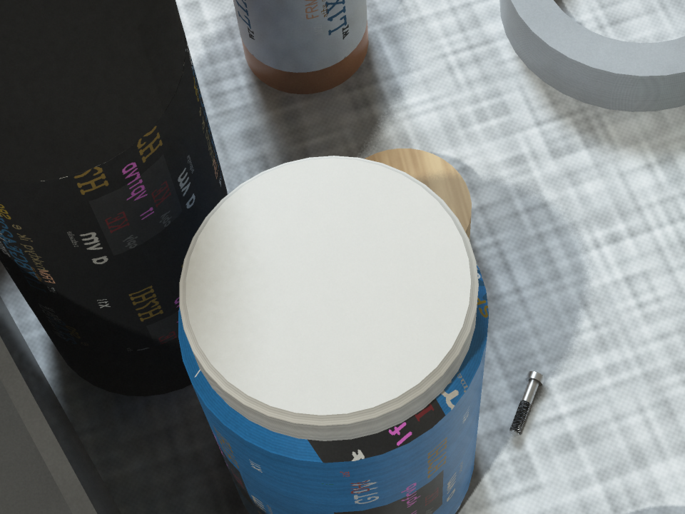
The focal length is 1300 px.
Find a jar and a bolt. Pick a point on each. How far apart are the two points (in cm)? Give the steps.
Jar: pixel (337, 340), depth ≈ 32.3 cm
Bolt: pixel (526, 401), depth ≈ 45.0 cm
Difference in the image plane ≈ 7.1 cm
Depth difference = 45.0 - 32.3 = 12.7 cm
Total distance = √(difference in the image plane² + depth difference²) = √(7.1² + 12.7²) = 14.5 cm
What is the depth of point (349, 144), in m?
0.508
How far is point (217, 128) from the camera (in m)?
0.515
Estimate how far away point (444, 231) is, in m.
0.336
